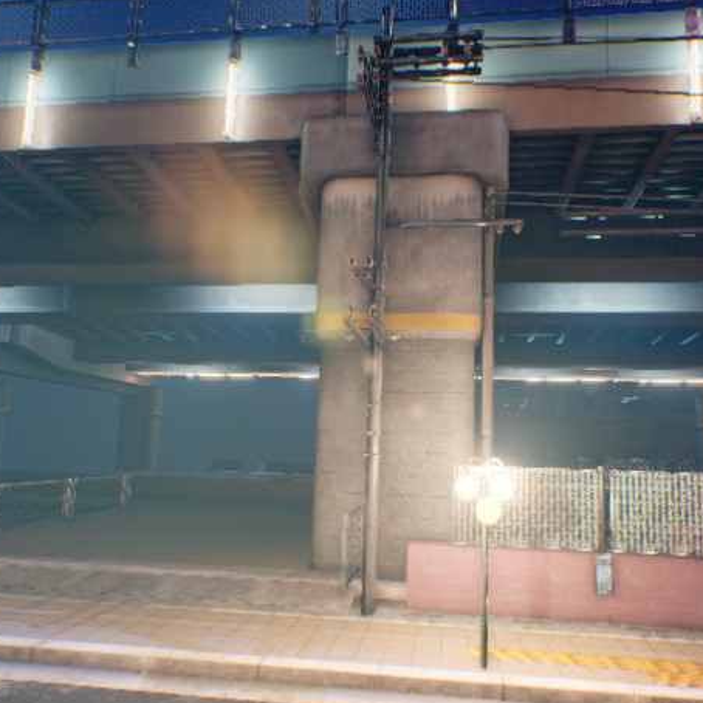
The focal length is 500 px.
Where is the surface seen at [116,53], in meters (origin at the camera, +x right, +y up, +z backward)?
(-5.51, 7.05, -13.12)

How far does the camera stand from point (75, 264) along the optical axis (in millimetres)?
16442

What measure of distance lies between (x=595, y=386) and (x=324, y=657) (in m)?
49.1

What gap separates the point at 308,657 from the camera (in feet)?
18.6

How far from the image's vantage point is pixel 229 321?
22.6 meters

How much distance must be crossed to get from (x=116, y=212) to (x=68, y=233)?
1679 mm

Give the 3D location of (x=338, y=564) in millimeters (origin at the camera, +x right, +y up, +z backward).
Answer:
(-218, -4014, -9047)

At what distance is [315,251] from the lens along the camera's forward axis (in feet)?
49.0

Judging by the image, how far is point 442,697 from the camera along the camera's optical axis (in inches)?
198

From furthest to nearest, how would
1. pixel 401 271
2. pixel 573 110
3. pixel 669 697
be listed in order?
1. pixel 573 110
2. pixel 401 271
3. pixel 669 697

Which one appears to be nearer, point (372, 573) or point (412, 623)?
point (412, 623)

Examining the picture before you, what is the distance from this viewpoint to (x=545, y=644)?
595cm

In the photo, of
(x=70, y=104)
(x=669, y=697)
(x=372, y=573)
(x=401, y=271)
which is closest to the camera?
(x=669, y=697)

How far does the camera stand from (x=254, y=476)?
3629cm

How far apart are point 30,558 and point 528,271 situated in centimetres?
1395

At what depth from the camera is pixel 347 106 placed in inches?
460

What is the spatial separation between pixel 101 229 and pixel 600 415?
4567cm

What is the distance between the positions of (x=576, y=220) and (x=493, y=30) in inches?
203

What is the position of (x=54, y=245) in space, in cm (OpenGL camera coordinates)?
(-908, 319, -1669)

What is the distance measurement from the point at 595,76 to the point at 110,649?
13.3 metres

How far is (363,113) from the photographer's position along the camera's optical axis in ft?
37.9

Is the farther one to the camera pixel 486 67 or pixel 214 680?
pixel 486 67
